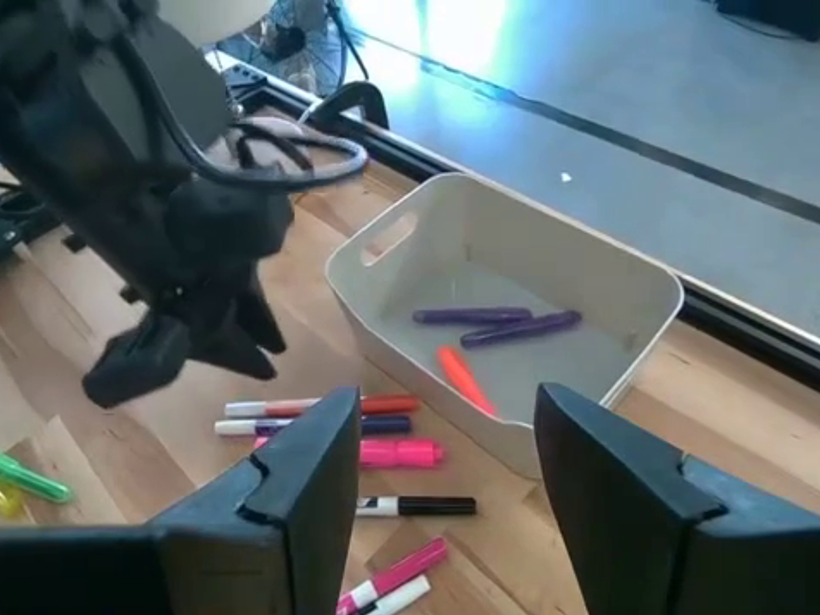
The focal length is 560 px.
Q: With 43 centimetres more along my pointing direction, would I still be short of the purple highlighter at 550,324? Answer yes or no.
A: no
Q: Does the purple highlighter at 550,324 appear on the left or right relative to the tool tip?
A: right
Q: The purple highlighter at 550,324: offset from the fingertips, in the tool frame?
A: right: 9.6 centimetres / down: 9.6 centimetres / forward: 28.1 centimetres
